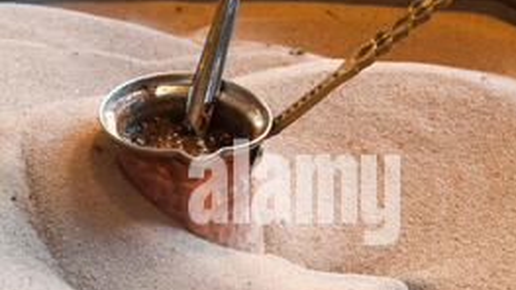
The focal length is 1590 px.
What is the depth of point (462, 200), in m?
0.73
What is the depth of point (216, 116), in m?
0.68
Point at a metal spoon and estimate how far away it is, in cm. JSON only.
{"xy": [214, 55], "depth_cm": 66.7}
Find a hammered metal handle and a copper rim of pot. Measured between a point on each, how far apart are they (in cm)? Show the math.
Hammered metal handle: pixel (397, 30), depth ≈ 65.3 cm
Copper rim of pot: pixel (175, 96), depth ≈ 68.7 cm
Gap in the image plane ≈ 9.7 cm
Depth gap = 68.7 − 65.3 = 3.4 cm
Total distance = √(gap in the image plane² + depth gap²) = √(9.7² + 3.4²) = 10.3 cm
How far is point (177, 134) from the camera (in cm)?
67.6
